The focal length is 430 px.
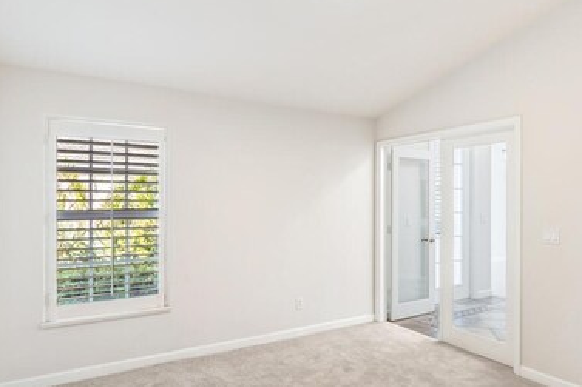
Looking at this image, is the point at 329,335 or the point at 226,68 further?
the point at 329,335

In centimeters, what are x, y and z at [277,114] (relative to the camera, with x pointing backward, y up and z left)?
(-418, 75, 14)

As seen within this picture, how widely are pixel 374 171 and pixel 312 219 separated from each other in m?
0.97

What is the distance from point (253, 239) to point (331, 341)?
4.04 ft

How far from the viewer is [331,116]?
14.9 ft

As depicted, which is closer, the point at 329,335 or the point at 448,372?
the point at 448,372

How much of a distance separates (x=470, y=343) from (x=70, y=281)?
11.1 feet

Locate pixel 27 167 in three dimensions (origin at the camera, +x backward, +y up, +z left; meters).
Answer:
(-3.04, 0.18, 1.87)

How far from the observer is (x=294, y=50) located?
3.25 meters

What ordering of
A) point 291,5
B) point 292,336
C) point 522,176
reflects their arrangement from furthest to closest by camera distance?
1. point 292,336
2. point 522,176
3. point 291,5

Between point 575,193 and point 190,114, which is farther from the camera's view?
point 190,114

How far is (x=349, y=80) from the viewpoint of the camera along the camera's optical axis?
151 inches

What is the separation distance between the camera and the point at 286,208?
421 cm

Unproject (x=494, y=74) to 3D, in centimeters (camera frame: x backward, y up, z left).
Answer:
(-352, 96, -165)

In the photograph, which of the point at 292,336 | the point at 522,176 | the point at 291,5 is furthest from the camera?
the point at 292,336

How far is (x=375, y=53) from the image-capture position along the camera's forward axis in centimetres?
342

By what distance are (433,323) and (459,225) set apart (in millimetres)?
1263

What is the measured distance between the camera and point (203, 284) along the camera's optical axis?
12.2 feet

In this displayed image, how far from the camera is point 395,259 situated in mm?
4811

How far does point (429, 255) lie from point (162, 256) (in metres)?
3.13

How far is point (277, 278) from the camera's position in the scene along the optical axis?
413 centimetres

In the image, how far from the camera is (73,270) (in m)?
3.21

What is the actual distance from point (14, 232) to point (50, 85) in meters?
1.08
